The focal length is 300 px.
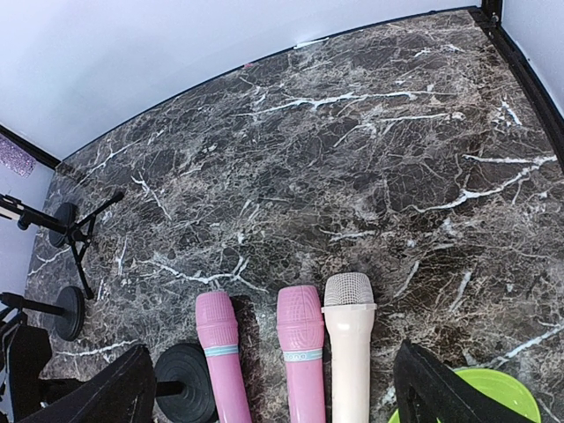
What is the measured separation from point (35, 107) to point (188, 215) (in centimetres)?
58.7

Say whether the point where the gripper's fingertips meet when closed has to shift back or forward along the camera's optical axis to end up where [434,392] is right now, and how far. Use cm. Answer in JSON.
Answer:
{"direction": "back", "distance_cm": 2.7}

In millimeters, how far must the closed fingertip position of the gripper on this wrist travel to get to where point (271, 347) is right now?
225

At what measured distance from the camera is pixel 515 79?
0.277 meters

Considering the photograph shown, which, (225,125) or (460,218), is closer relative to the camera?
(460,218)

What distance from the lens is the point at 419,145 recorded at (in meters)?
0.309

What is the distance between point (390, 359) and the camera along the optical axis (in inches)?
9.63

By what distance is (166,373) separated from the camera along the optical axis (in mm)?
318

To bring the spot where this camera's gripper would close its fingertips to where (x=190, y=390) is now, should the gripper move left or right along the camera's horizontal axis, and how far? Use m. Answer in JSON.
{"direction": "left", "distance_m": 0.095}

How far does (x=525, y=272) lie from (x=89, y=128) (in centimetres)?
90.7

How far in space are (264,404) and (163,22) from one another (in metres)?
0.587

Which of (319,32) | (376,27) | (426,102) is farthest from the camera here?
(319,32)

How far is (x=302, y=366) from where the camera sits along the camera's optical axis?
0.798 ft

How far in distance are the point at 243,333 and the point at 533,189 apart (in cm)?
35.4

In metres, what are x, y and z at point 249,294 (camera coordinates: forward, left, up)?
(0.333, 0.027, -0.094)

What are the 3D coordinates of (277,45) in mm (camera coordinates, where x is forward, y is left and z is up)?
(492, -6, 302)

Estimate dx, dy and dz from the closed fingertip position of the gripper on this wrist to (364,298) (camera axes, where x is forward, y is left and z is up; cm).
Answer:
(14.7, -7.6, -2.1)

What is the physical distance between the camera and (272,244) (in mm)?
345

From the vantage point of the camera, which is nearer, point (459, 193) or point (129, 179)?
point (459, 193)

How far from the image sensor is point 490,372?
184 mm

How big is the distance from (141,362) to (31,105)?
2.699 feet

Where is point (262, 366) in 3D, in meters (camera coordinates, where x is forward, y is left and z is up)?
(0.294, 0.012, -0.164)

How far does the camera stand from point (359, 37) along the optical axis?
1.353 ft

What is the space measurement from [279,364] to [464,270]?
207 millimetres

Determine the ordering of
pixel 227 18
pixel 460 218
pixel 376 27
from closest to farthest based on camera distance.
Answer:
pixel 460 218 < pixel 376 27 < pixel 227 18

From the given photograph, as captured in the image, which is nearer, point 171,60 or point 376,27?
point 376,27

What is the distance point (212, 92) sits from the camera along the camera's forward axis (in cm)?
51.2
